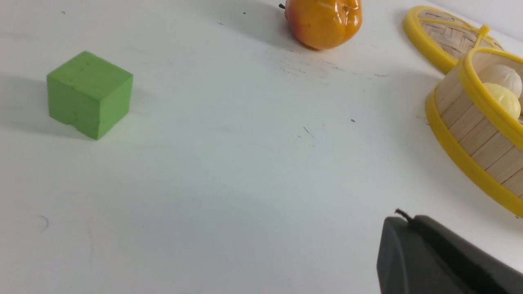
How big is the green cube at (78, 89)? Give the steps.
Physical span ≈ 5.1 cm
Edge pixels: (48, 74), (127, 113)
Span in pixels = √((127 - 48)² + (113 - 74)²) = 88 px
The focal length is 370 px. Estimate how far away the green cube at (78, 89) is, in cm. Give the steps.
Depth = focal length · physical span / span in pixels = 370 · 5.1 / 88 = 21.4 cm
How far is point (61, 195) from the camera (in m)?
0.20
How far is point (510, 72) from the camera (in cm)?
41.0
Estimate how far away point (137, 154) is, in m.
0.23
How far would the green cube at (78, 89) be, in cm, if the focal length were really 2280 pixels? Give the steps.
Depth = focal length · physical span / span in pixels = 2280 · 5.1 / 88 = 132.1 cm
